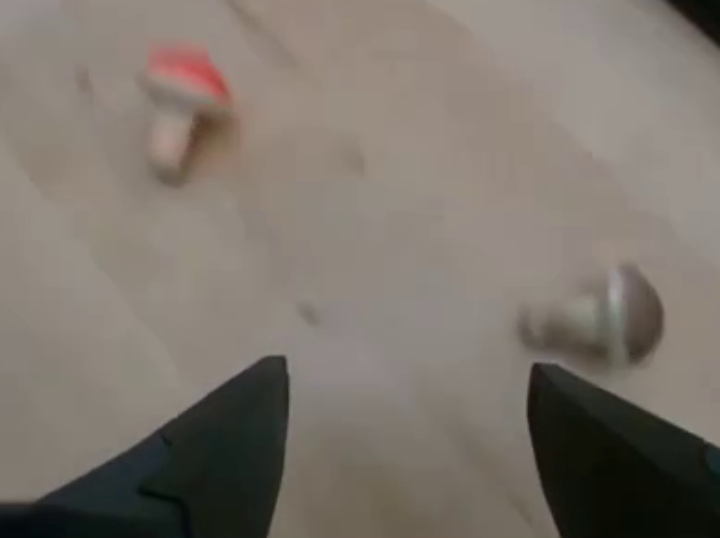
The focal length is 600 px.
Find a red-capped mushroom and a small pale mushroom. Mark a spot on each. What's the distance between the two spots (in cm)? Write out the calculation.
Red-capped mushroom: pixel (184, 80), depth ≈ 18.1 cm
Small pale mushroom: pixel (604, 324), depth ≈ 18.0 cm
Difference in the image plane ≈ 14.6 cm
Depth difference = 18.1 − 18.0 = 0.1 cm
Straight-line distance = √(difference in the image plane² + depth difference²) = √(14.6² + 0.1²) = 14.6 cm
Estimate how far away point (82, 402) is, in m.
0.175
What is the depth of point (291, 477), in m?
0.170
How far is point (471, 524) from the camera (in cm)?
16.6
